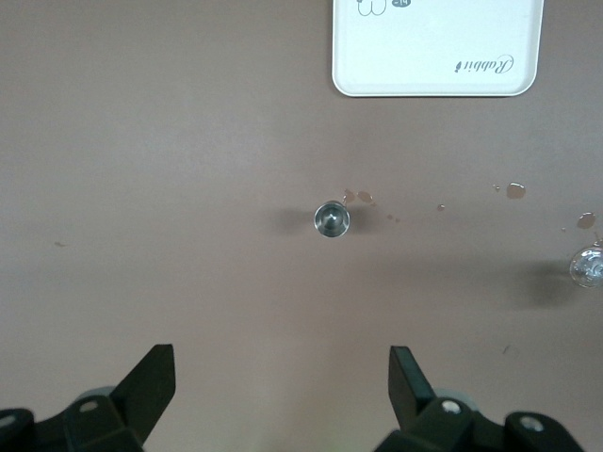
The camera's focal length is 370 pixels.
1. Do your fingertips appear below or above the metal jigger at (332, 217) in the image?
below
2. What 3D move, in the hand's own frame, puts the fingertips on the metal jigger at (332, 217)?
right: 4.7 centimeters, up: 5.1 centimeters and forward: 33.3 centimeters
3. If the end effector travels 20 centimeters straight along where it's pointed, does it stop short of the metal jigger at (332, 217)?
yes
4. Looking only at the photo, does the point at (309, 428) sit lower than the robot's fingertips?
yes
